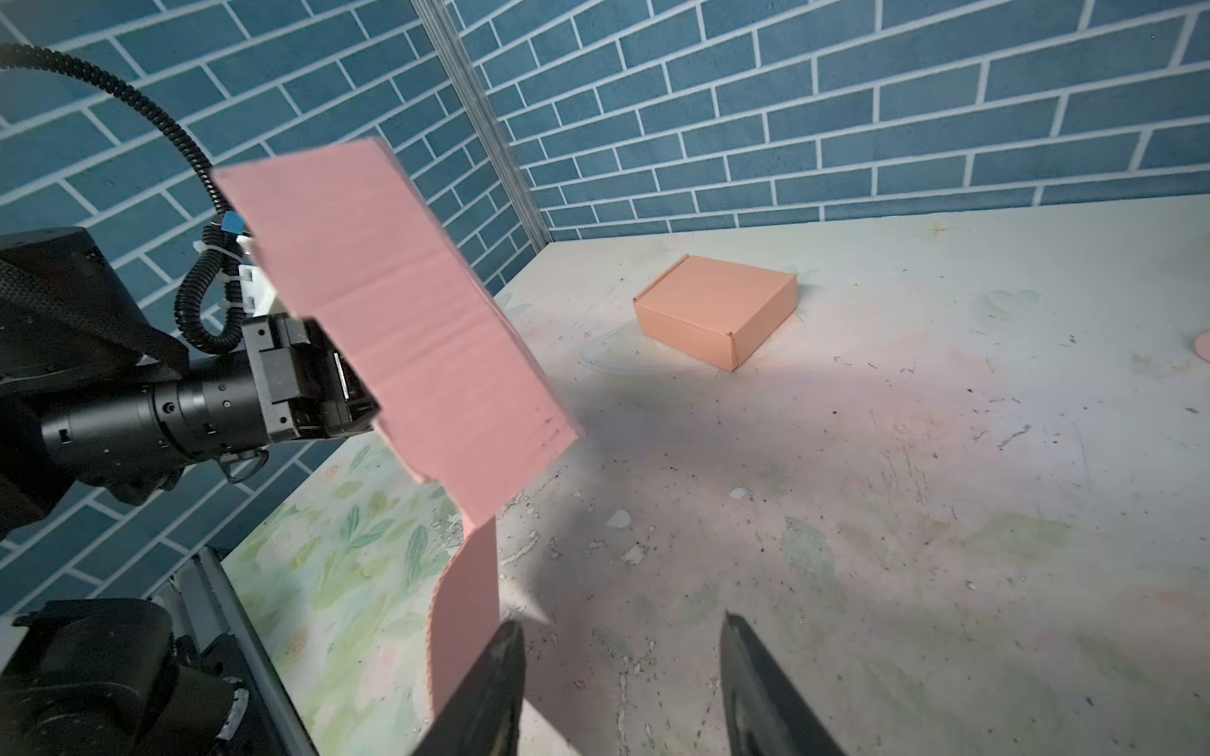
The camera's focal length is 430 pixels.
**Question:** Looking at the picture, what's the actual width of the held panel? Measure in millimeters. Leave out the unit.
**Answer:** 41

